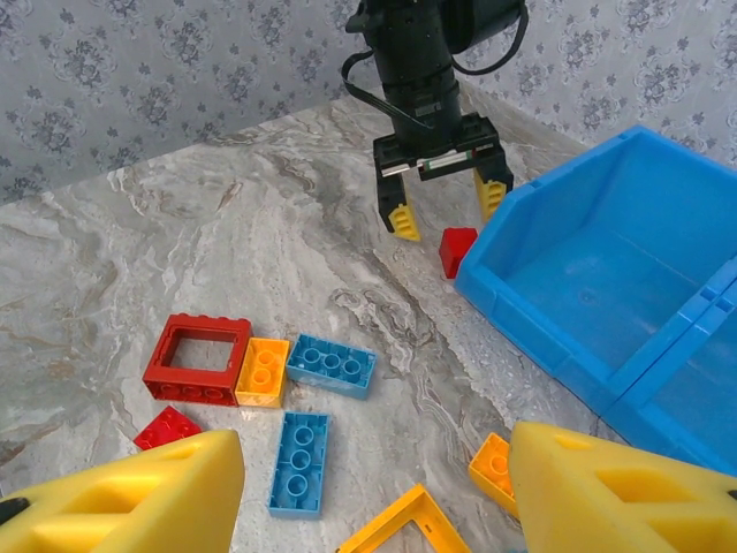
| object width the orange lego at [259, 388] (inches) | 1.3 |
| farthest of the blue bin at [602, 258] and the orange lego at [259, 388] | blue bin |
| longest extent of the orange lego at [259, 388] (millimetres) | 51 |
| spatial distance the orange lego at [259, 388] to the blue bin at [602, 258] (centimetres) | 36.5 |
